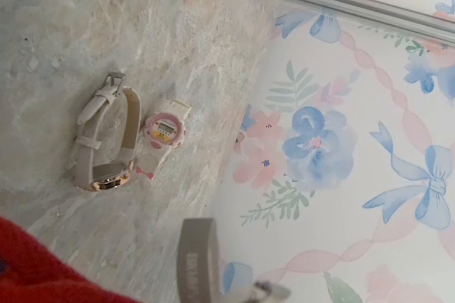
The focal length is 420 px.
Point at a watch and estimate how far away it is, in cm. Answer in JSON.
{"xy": [102, 176], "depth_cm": 25.8}
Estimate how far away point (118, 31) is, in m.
0.27
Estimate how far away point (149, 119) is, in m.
0.34
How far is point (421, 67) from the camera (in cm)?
79.5
